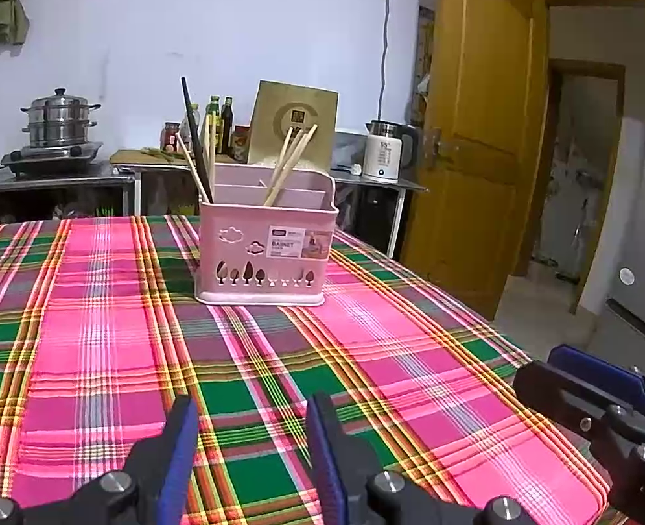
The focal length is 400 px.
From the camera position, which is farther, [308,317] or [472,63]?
[472,63]

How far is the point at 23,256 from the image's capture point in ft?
1.46

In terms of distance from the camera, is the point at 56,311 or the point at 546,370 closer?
the point at 546,370

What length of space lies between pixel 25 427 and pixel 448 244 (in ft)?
6.12

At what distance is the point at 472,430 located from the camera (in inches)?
11.34

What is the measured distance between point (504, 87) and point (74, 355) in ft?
6.72

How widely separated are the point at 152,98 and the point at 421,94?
117.4cm

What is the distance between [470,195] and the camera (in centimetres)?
182.3

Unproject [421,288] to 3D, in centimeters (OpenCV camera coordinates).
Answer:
(14.1, 3.4, 55.1)

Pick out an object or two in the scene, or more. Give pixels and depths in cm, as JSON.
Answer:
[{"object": "pink utensil basket", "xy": [266, 253], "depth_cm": 41.6}, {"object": "steamer pot", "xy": [59, 120], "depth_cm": 111.2}, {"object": "plaid tablecloth", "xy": [100, 350], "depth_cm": 29.4}]

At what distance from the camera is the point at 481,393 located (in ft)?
1.11

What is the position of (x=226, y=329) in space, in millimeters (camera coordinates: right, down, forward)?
(-90, 64, 365)

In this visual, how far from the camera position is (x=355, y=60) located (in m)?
1.76

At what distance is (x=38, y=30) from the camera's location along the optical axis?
116.4 cm

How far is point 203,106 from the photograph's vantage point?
62.59 inches

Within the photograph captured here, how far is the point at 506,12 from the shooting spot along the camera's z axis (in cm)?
155.0

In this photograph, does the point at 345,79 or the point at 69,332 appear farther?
the point at 345,79

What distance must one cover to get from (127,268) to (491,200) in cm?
185.4
